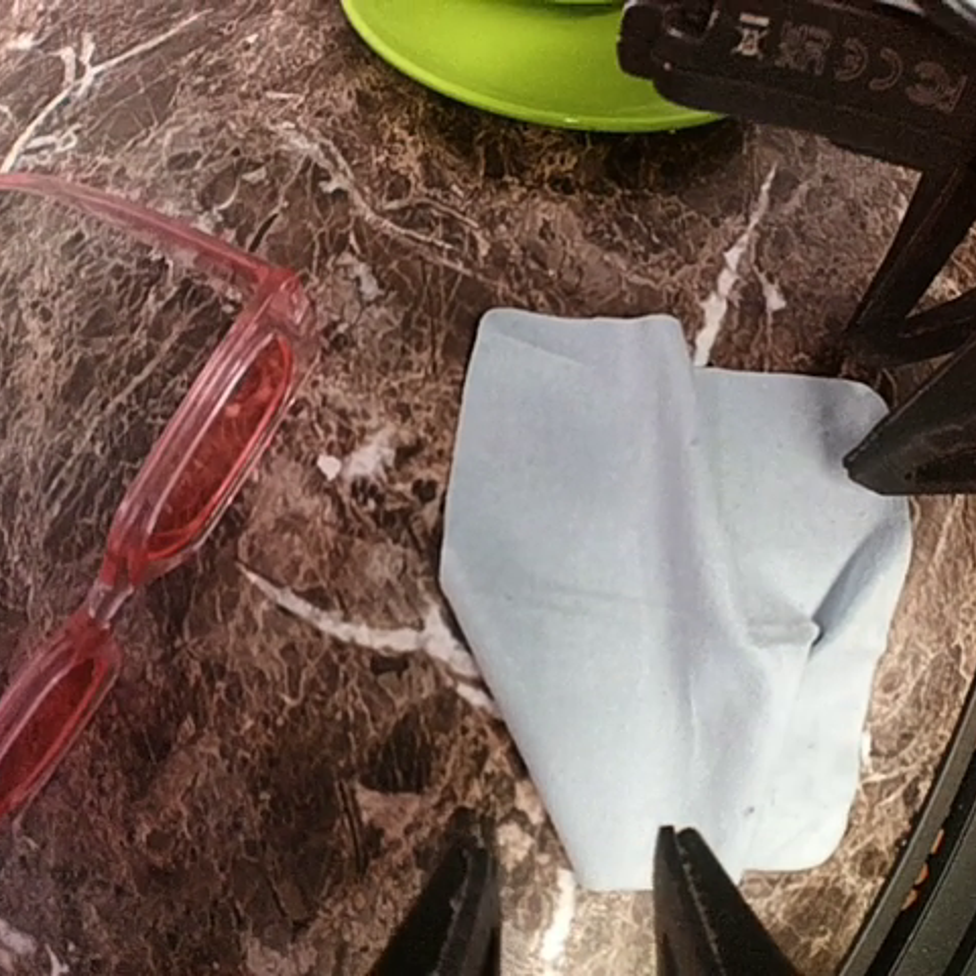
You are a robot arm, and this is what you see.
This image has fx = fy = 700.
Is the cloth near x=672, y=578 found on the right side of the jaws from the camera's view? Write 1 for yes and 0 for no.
1
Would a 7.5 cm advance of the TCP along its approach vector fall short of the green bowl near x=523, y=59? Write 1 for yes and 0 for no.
1
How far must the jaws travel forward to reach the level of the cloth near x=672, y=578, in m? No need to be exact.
0.07
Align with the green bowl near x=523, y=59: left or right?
left
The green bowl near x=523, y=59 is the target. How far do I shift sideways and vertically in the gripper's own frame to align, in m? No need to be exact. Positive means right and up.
-0.01, 0.13
